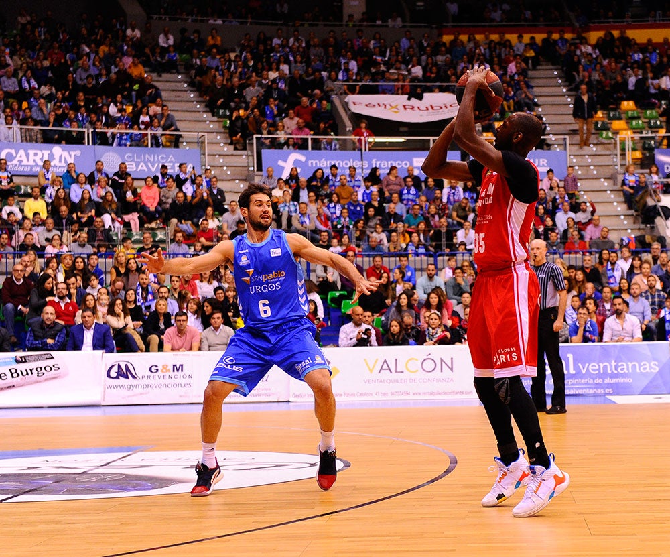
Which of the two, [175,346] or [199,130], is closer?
[175,346]

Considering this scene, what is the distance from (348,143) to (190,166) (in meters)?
4.22

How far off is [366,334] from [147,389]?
364 cm

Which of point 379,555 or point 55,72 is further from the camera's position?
point 55,72

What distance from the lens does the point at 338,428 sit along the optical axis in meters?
9.92

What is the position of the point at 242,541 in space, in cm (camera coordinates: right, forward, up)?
(-49, 468, -140)

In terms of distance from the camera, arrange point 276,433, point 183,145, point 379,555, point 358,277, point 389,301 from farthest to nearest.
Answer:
point 183,145 > point 389,301 > point 276,433 > point 358,277 > point 379,555

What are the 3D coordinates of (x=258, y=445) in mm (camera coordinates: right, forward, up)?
(-756, 8742, -1660)

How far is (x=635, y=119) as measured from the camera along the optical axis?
83.6ft

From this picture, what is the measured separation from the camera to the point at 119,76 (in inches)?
907

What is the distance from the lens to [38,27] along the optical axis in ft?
81.4

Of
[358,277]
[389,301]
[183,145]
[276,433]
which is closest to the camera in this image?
[358,277]

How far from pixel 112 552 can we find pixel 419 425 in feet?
19.4

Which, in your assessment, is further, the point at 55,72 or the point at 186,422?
the point at 55,72

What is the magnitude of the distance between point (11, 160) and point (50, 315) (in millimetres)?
6222

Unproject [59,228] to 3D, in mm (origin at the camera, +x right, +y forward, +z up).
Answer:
(-5472, 17484, 1000)

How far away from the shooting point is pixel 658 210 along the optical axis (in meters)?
20.6

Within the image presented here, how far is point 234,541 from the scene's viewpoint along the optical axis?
4664 mm

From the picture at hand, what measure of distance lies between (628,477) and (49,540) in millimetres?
3997

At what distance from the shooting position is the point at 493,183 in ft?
17.9

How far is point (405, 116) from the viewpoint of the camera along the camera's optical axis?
77.7 feet

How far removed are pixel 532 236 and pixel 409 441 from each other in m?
10.9

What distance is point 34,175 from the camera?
19453mm
